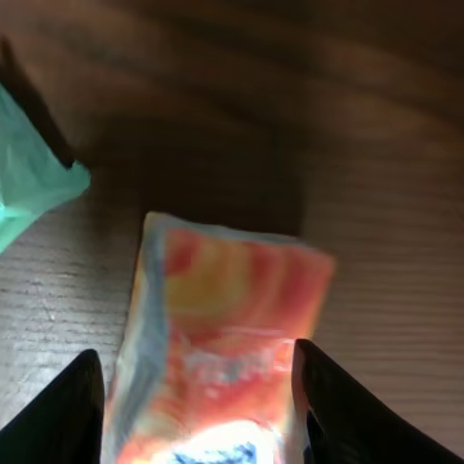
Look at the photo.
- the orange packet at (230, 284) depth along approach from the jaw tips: 3 centimetres
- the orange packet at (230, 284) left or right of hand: Right
